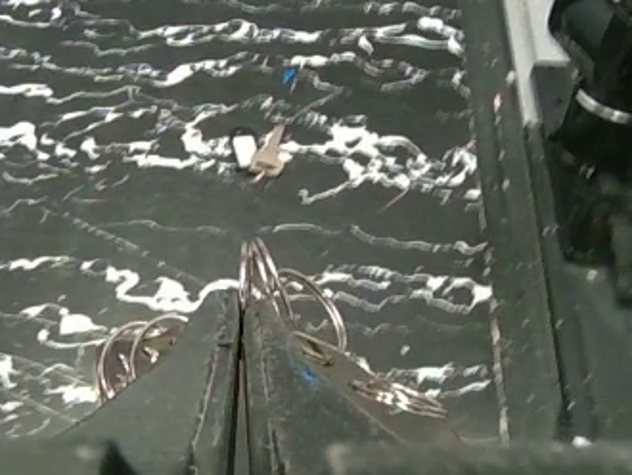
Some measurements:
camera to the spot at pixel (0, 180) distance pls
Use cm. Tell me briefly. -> Around 52.8 cm.
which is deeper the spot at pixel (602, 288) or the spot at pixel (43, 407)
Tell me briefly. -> The spot at pixel (602, 288) is the farther one.
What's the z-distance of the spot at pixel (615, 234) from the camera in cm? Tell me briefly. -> That's 50.0 cm.
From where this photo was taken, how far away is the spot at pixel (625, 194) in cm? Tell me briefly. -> Somewhere near 52.2 cm.
